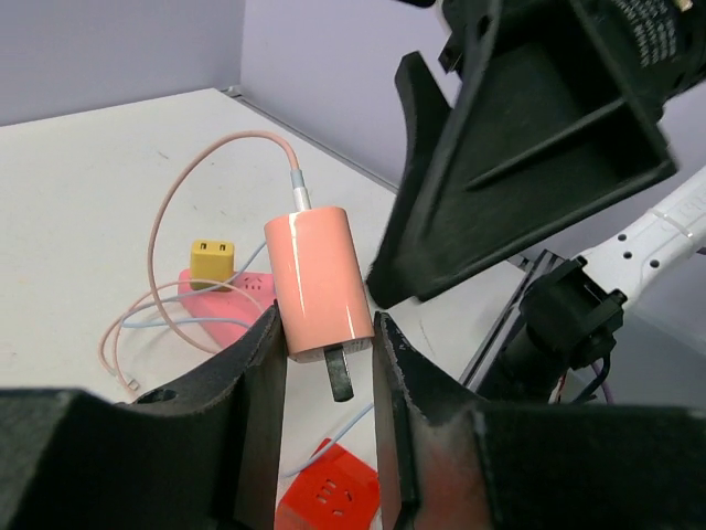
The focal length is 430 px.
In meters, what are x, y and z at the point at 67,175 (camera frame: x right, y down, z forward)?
(-0.376, -0.123, 0.567)

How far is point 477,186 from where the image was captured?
128mm

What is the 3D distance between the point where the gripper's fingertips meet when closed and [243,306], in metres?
0.29

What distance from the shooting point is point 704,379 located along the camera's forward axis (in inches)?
22.95

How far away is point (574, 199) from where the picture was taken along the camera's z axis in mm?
128

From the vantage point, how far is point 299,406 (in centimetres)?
7.0

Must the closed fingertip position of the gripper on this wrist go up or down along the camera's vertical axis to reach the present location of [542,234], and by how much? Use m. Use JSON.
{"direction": "up", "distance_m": 0.027}

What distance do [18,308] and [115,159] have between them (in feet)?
0.94

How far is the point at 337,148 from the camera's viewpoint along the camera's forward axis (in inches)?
34.11

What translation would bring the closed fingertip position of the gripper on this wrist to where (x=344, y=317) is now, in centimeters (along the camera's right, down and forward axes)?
(0.4, -0.3, -2.2)

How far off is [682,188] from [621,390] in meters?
0.27

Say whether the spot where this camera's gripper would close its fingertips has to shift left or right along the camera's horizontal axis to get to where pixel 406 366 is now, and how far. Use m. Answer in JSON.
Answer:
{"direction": "right", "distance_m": 0.018}

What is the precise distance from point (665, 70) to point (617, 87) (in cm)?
5.6

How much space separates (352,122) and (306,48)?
160 millimetres

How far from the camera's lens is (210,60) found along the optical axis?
83.3 cm

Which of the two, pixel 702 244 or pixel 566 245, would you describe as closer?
pixel 702 244

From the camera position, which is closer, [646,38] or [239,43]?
[646,38]

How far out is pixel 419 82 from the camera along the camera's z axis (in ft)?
0.66

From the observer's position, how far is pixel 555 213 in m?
0.13

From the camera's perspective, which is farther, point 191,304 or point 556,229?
point 191,304

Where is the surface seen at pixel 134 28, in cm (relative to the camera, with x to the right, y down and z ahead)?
(-34.6, -38.1, 67.9)

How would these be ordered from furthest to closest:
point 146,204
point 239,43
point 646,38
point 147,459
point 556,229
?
point 239,43 → point 146,204 → point 646,38 → point 556,229 → point 147,459

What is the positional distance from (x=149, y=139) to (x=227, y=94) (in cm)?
28.7

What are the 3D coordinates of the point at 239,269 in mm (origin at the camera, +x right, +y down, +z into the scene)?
(-133, 3, 518)

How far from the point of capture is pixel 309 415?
0.130ft

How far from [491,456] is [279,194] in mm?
646

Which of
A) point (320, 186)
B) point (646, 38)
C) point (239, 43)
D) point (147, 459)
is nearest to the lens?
point (147, 459)
